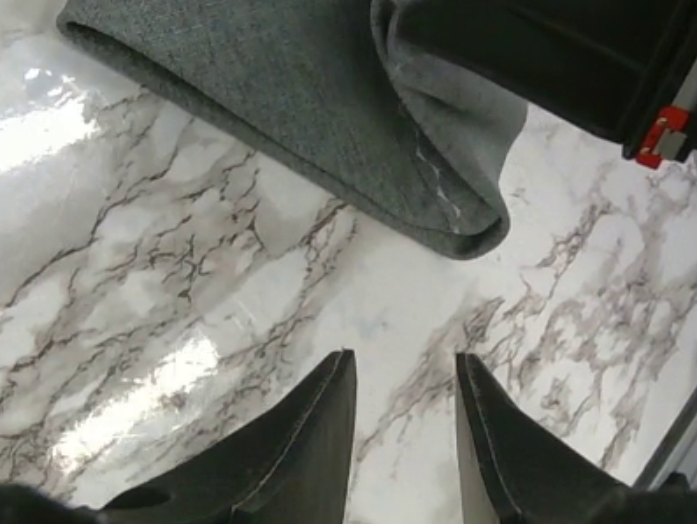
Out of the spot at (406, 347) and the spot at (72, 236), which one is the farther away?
spot at (406, 347)
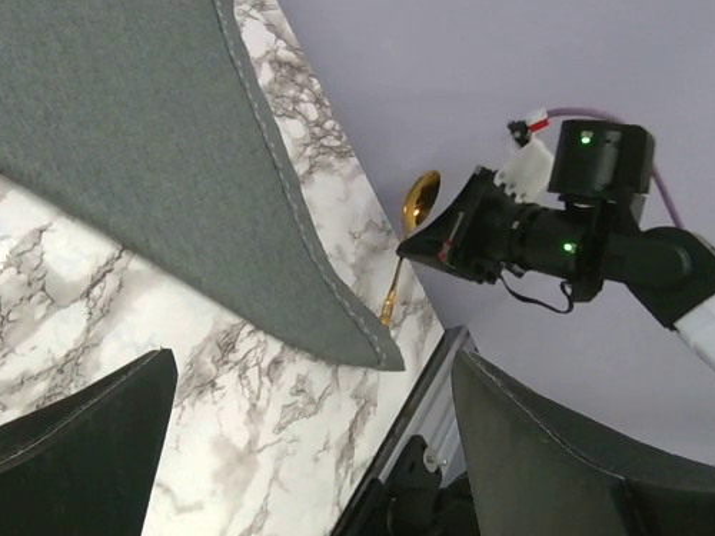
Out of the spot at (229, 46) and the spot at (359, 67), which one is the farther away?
spot at (359, 67)
